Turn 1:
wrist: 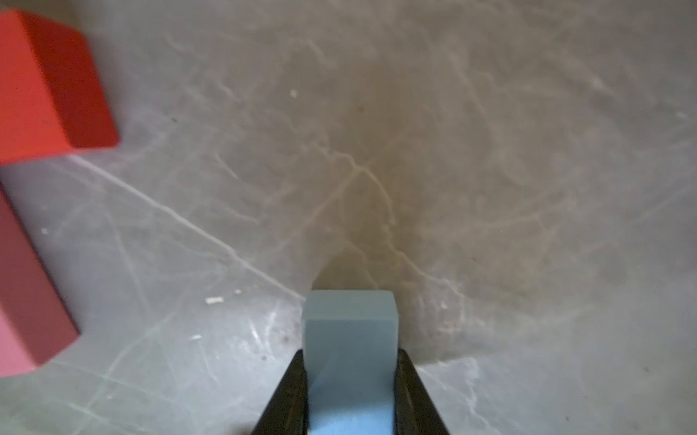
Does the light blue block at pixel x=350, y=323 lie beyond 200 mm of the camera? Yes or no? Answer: no
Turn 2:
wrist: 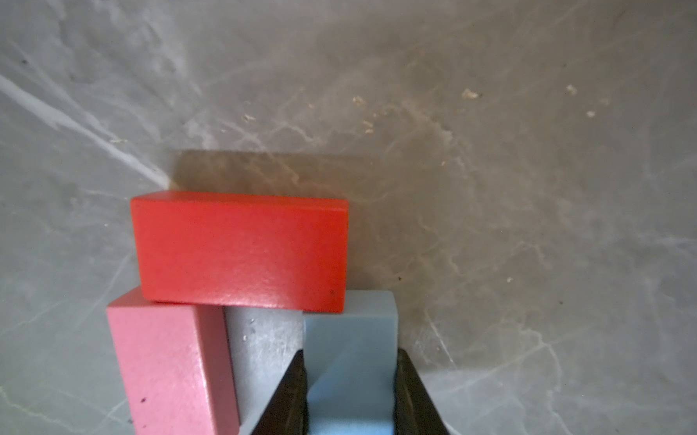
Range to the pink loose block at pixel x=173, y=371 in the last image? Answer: 83 mm
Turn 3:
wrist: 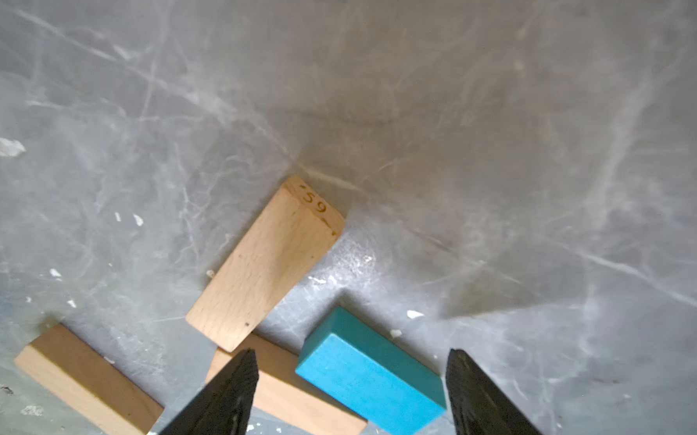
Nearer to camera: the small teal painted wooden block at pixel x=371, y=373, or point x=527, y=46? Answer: point x=527, y=46
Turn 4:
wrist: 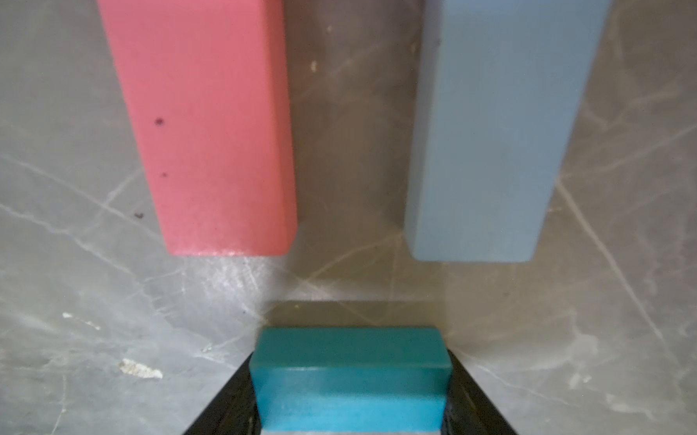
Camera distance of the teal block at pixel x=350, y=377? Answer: 78 mm
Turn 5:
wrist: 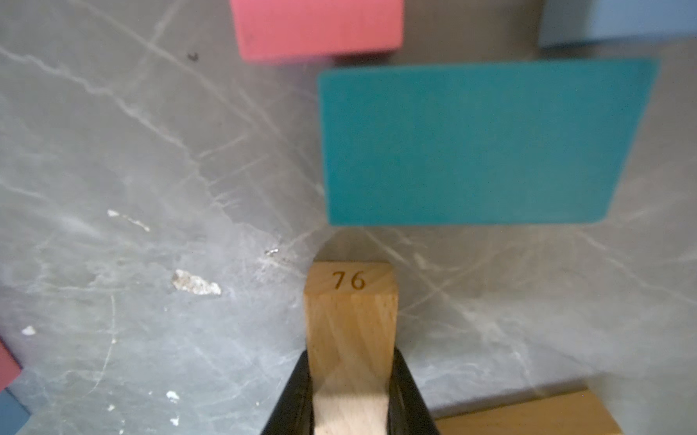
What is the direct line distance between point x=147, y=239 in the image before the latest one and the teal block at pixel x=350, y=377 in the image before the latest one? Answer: 70 mm
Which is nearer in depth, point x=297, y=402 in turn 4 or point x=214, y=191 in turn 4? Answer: point x=214, y=191 in turn 4
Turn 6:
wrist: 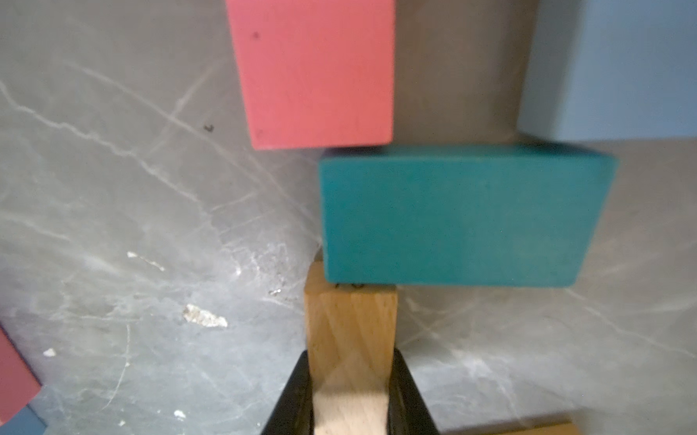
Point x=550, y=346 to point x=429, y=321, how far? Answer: 38 mm
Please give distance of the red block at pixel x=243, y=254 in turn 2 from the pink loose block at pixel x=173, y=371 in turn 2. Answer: 45 mm
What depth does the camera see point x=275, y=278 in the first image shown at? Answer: 92 mm
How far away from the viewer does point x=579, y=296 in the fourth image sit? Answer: 85 mm
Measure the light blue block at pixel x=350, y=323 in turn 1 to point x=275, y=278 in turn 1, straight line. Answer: 32 mm
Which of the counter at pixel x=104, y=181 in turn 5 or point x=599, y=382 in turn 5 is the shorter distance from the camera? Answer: the counter at pixel x=104, y=181 in turn 5
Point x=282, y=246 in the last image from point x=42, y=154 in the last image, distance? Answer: 61 mm
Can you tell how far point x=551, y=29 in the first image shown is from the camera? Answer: 72 mm
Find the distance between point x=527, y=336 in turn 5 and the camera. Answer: 85 mm
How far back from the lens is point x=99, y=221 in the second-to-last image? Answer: 74 mm
